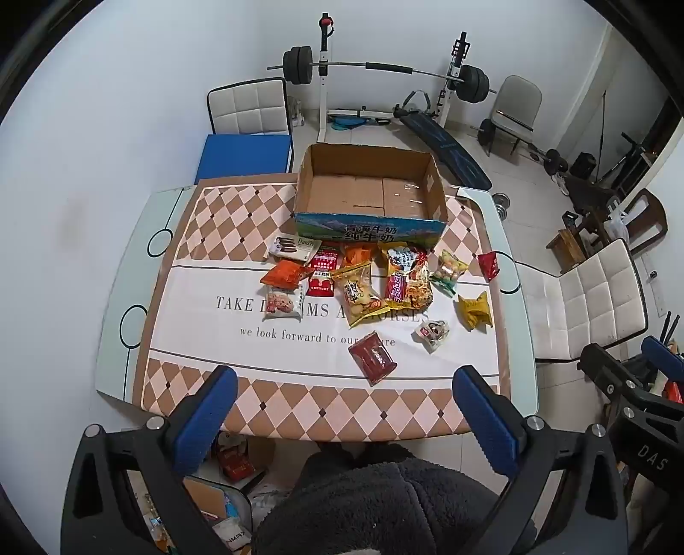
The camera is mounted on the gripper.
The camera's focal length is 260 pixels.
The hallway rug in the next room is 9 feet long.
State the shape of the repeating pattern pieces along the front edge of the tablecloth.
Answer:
Diamonds.
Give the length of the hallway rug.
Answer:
The hallway rug is 9 feet long.
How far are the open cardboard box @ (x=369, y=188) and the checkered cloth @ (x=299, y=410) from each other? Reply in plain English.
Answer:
About 59.9 cm.
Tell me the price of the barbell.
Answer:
Can't tell from the photo.
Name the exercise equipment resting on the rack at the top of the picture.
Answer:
A barbell with weight plates.
